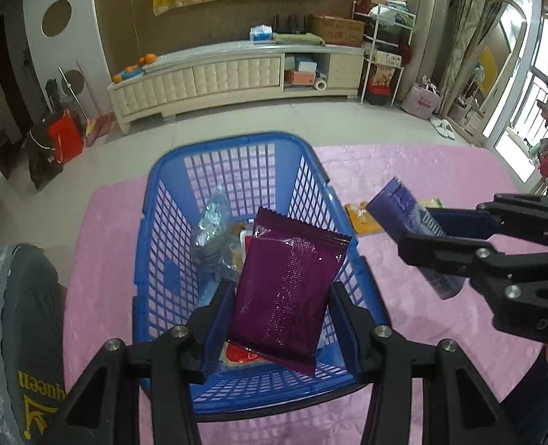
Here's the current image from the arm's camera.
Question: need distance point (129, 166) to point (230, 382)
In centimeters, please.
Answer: 124.0 cm.

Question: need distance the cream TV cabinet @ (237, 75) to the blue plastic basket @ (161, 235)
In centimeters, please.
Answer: 130.7 cm.

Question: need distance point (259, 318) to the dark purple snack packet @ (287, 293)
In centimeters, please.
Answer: 2.0 cm.

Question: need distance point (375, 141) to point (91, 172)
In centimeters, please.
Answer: 164.7 cm.

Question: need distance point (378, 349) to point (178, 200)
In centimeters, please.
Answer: 25.6 cm.

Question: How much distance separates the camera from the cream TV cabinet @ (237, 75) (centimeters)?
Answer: 117.6 cm.

